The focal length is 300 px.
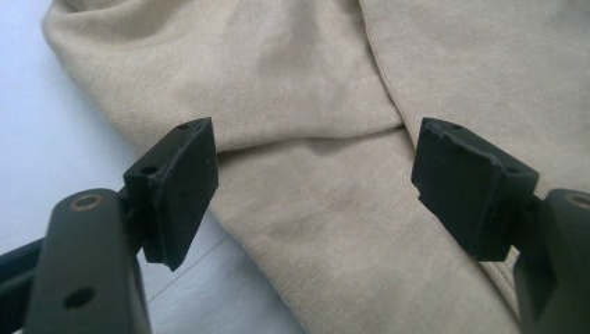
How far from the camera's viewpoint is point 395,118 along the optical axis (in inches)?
6.66

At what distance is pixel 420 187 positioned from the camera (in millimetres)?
106

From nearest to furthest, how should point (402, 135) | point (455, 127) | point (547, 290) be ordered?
1. point (547, 290)
2. point (455, 127)
3. point (402, 135)

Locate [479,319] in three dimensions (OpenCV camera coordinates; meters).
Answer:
(0.073, 0.060, 0.118)

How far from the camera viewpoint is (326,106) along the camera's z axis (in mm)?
167

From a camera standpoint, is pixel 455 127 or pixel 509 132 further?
pixel 509 132

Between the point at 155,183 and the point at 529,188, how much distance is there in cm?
9.2

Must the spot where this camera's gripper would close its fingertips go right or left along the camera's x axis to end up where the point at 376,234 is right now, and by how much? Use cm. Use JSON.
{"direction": "right", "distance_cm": 3.2}

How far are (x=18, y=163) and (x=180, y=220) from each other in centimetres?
13.8

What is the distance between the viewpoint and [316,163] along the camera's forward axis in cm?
15.3

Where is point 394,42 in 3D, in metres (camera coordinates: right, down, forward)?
(0.064, -0.081, 0.195)

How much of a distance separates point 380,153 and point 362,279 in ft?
0.22

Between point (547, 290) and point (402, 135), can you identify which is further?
point (402, 135)

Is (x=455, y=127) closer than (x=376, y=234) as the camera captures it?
Yes

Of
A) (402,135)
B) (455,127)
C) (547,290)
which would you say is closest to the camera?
(547,290)

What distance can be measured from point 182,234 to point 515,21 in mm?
255

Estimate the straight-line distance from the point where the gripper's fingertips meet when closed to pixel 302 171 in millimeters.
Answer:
42

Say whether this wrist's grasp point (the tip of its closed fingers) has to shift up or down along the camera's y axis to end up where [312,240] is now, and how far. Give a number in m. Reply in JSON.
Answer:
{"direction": "down", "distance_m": 0.037}

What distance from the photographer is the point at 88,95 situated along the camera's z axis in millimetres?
167

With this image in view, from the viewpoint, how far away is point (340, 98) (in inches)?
6.77

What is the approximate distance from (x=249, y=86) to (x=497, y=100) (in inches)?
5.58

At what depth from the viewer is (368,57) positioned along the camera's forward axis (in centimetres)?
19.1

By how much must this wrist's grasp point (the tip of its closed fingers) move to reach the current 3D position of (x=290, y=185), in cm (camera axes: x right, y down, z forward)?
(-0.7, 1.4, 3.7)

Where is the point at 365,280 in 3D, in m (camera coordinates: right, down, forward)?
(0.029, 0.046, 0.124)

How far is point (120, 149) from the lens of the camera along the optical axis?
164mm

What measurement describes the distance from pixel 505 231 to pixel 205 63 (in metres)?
0.17

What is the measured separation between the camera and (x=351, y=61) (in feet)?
0.62
